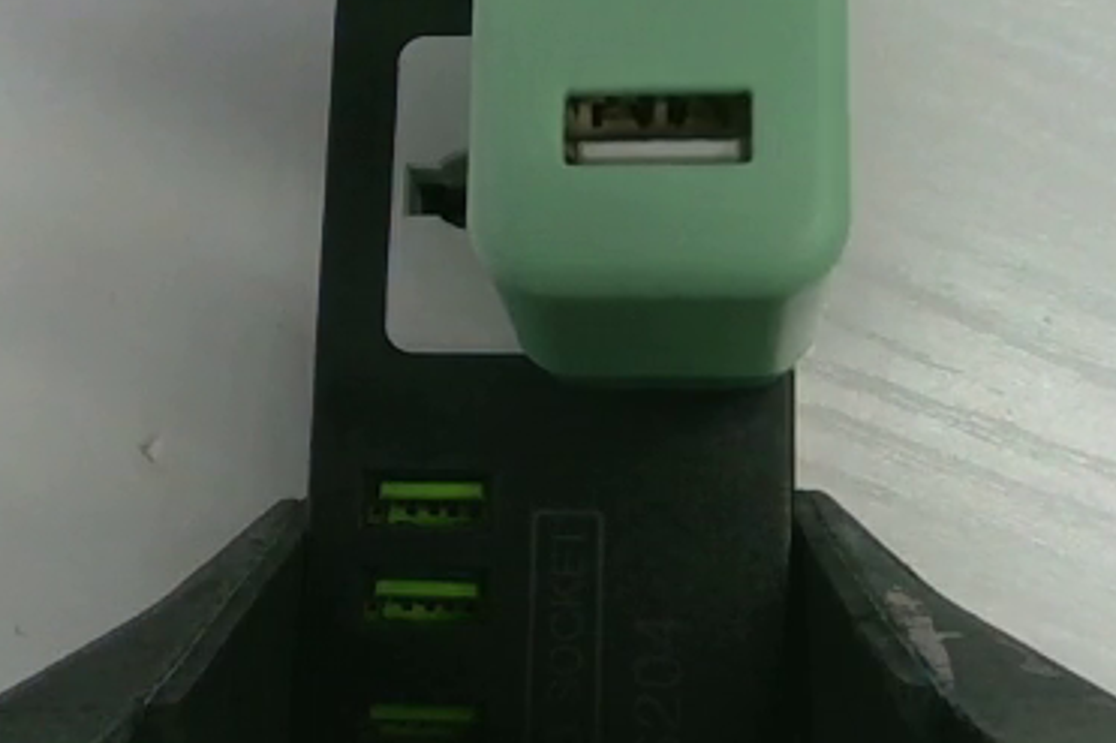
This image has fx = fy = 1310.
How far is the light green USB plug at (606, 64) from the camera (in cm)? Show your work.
Physical size ≈ 2.5 cm
Edge pixels: (473, 64), (846, 64)
Apparent size = 846 − 473 = 373 px
Distance = focal length × physical size ÷ apparent size = 1310 × 2.5 ÷ 373 = 8.8 cm
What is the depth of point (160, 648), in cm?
9.8
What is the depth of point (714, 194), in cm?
8.5
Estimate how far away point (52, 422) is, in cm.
16.2
